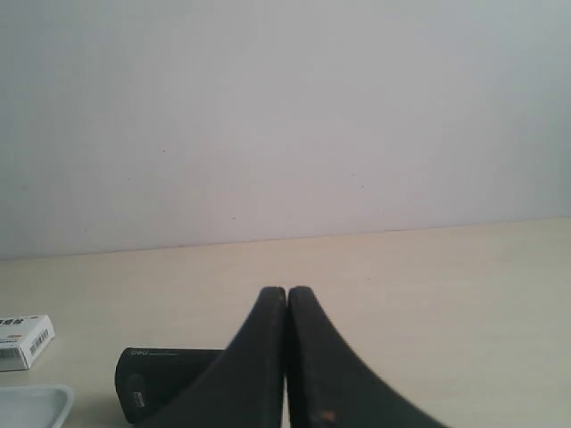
1. Which way should the scanner slide to reach the nearer side edge of the photo, right or left?
Options: left | right
left
2. Would someone who claims the tray @ x=36, y=403 lies right of the image centre be mistaken?
Options: yes | no
yes
3. Suppose the robot wants the scanner dead centre in its view. Should it rotate the camera right or left?
Options: right | left
left
